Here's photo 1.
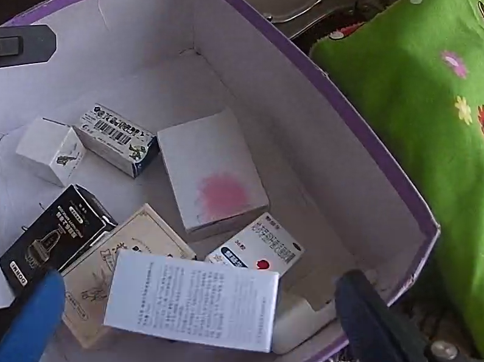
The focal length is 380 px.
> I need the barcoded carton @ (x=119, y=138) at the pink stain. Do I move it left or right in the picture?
Right.
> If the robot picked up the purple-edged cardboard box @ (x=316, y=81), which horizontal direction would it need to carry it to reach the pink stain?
Left.
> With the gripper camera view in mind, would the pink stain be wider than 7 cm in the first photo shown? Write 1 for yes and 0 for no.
0
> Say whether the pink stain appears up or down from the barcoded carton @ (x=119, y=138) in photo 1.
Down.
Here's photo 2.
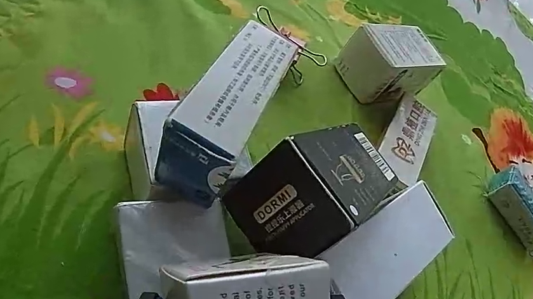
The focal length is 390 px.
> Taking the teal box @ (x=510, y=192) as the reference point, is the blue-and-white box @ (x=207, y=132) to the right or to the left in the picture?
Left.
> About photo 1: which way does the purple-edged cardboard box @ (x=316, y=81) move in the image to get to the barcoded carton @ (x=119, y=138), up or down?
Down.
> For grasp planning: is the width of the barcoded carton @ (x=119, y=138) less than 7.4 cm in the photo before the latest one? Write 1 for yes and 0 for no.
1
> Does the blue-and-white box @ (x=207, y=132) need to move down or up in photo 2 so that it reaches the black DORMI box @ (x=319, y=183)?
Down.
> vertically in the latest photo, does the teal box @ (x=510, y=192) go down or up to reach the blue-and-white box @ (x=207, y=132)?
Up.
